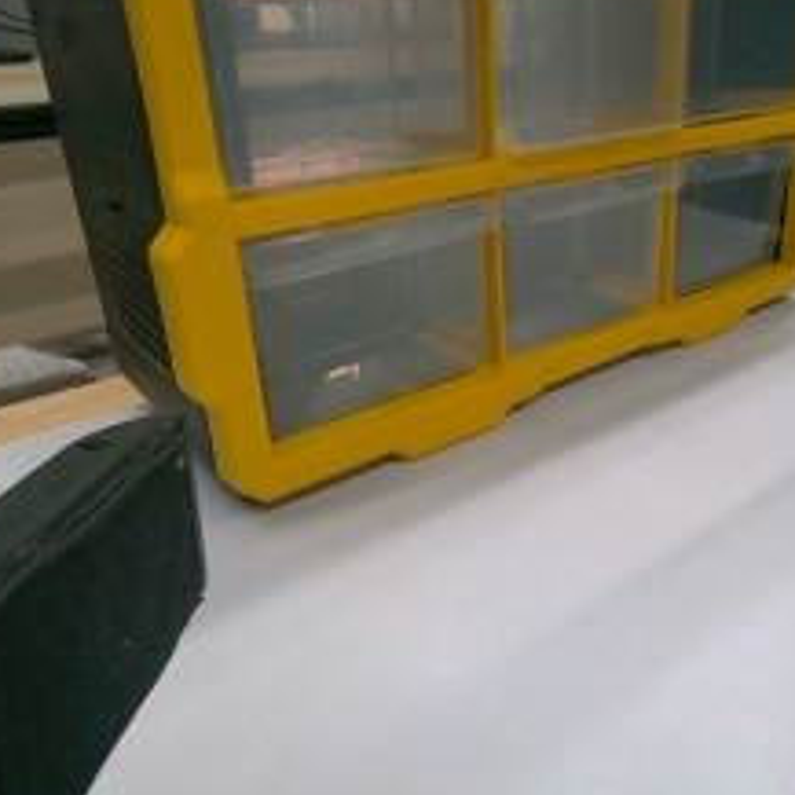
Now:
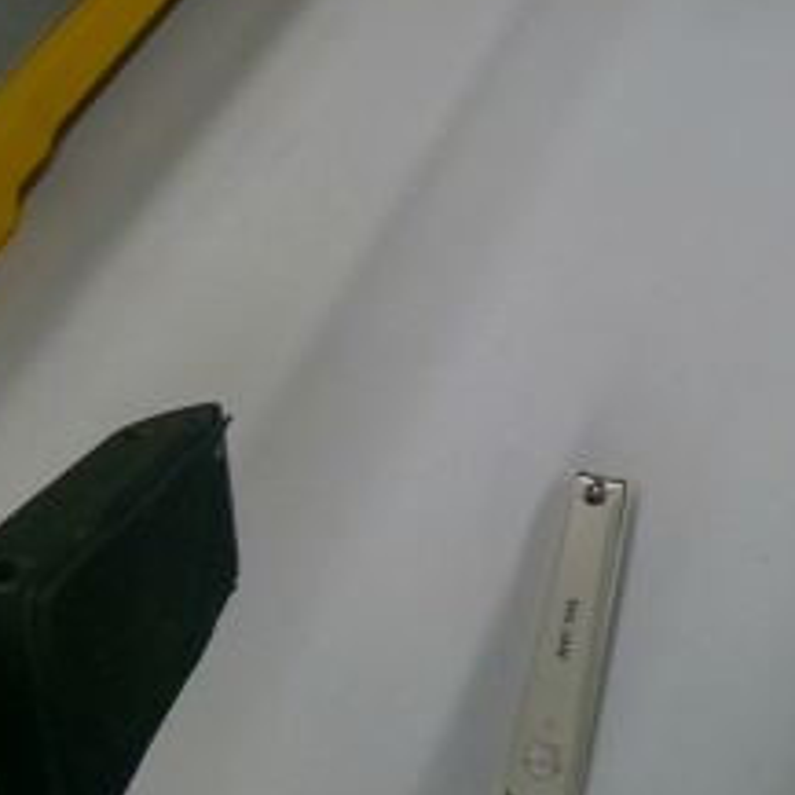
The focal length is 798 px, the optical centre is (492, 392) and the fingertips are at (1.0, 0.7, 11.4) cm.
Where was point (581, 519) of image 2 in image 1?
out of view
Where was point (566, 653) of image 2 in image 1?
out of view
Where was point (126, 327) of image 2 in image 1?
[558, 492]
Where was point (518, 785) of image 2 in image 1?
out of view
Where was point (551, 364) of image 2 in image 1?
out of view
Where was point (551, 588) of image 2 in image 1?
out of view
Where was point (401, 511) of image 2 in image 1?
[746, 638]
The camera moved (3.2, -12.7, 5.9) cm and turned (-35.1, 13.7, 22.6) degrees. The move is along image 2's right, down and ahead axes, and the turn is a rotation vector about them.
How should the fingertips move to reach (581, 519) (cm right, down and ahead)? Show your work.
In image 1: out of view, so can't triangulate
Depth ≈ 16.7 cm
Right of the camera = (x − centre x) × depth ÷ focal length = (581 − 492) × 16.7 ÷ 798 = 1.9 cm
Down from the camera = (y − centre y) × depth ÷ focal length = (519 − 392) × 16.7 ÷ 798 = 2.7 cm
Offset = (right, down, depth) − fingertips = (1.9, 2.7, 16.7) − (1.0, 0.7, 11.4) = (0.9, 2.0, 5.3) cm
Between the fingers? no
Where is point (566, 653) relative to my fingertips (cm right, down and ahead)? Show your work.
In image 1: out of view, so can't triangulate
Depth ≈ 15.5 cm
Right of the camera = (x − centre x) × depth ÷ focal length = (566 − 492) × 15.5 ÷ 798 = 1.4 cm
Down from the camera = (y − centre y) × depth ÷ focal length = (653 − 392) × 15.5 ÷ 798 = 5.1 cm
Offset = (right, down, depth) − fingertips = (1.4, 5.1, 15.5) − (1.0, 0.7, 11.4) = (0.4, 4.4, 4.1) cm
Between the fingers? no
